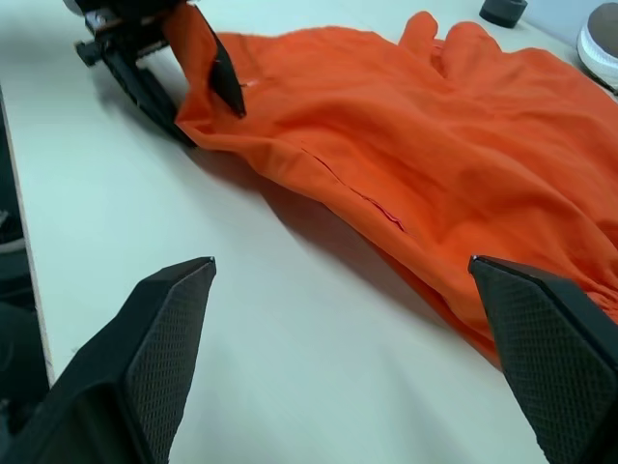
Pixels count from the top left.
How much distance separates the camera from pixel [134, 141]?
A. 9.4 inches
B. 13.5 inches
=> A
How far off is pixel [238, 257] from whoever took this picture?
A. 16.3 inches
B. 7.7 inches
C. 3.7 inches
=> B
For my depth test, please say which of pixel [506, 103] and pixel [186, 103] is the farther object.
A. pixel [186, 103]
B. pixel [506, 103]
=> B
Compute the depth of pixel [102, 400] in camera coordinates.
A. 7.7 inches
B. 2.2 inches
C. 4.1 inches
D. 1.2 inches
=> B
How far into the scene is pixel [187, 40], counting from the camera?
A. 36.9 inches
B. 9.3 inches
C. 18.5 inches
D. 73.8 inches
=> B
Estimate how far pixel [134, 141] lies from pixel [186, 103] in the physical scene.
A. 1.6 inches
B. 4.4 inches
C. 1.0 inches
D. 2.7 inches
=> A
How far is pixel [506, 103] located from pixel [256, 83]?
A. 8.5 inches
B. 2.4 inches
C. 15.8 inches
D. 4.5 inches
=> A
